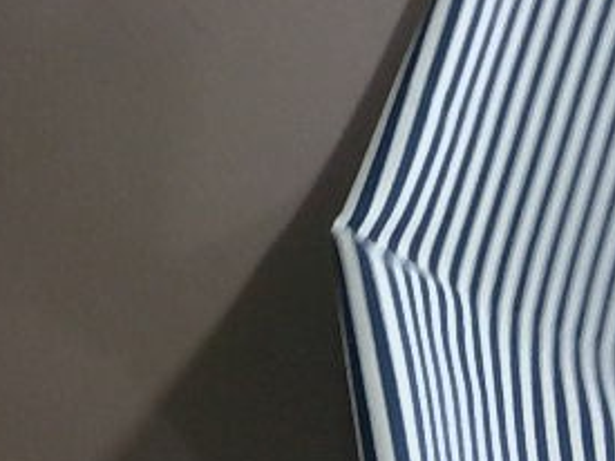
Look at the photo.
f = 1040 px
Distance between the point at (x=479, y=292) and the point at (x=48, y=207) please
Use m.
0.106 m

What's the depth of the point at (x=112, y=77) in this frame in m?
0.250 m

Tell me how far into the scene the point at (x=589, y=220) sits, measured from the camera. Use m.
0.266 m

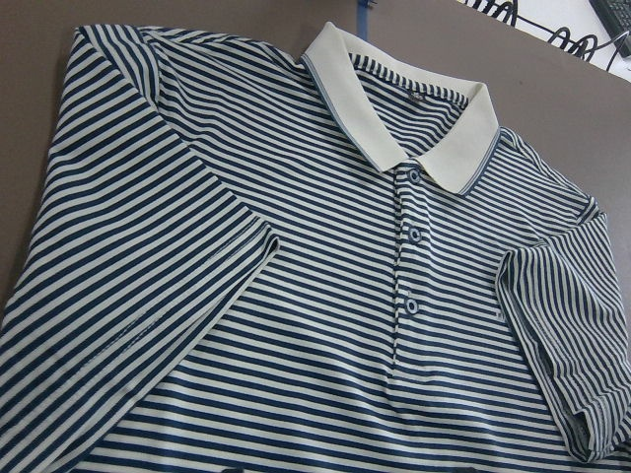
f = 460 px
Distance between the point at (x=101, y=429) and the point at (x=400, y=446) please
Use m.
0.158 m

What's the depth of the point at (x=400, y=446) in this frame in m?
0.260 m

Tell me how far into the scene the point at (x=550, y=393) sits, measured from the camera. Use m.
0.326 m

